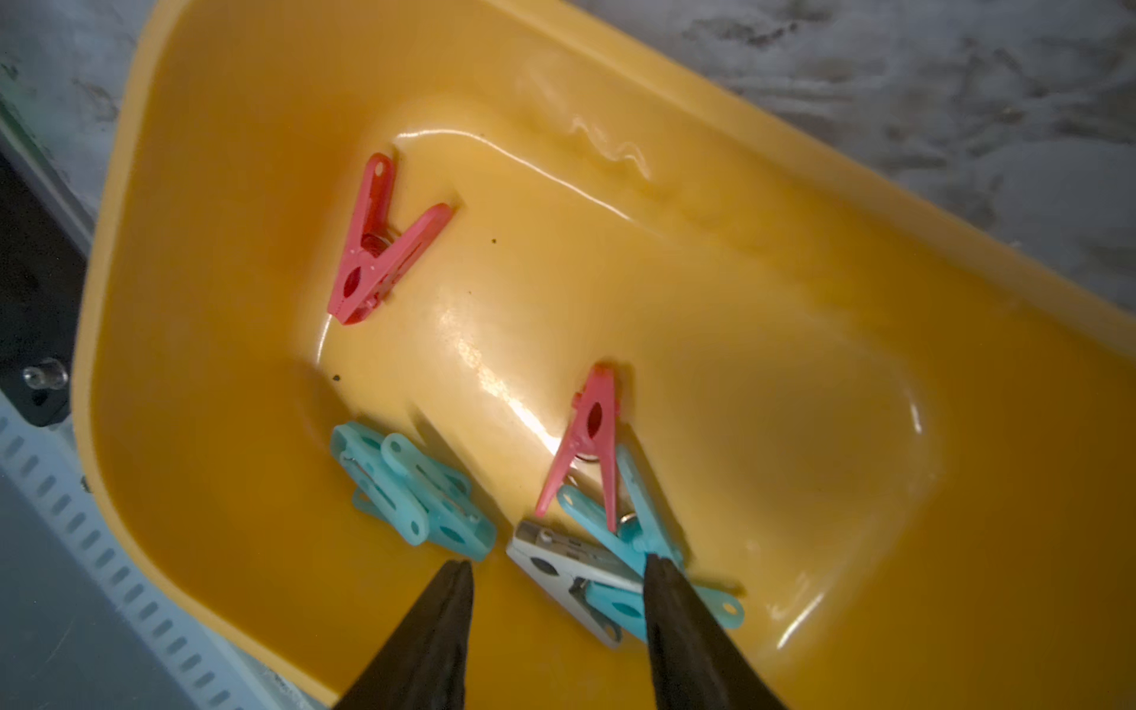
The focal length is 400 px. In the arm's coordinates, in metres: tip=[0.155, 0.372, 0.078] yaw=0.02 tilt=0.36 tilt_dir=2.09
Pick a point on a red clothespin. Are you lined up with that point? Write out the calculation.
Red clothespin: at (376, 260)
Where the gripper would land: (589, 473)
Gap right in the picture ≈ -0.073 m
Gap up in the picture ≈ 0.072 m
Picture right, in the arm's axes = (cos(yaw), sin(yaw)) = (cos(0.02), sin(0.02)) = (1.000, 0.020)
Picture up, in the arm's axes = (-sin(yaw), cos(yaw)) = (-0.020, 1.000)
Move = gap right * picture right + gap up * picture up = -0.073 * (1.000, 0.020) + 0.072 * (-0.020, 1.000) = (-0.074, 0.071) m
New position = tip + move = (0.155, 0.372) + (-0.074, 0.071) = (0.081, 0.443) m
Length of the move = sqrt((-0.074)^2 + 0.071^2) = 0.103 m
Lined up (within 0.02 m)? 0.103 >= 0.02, so no
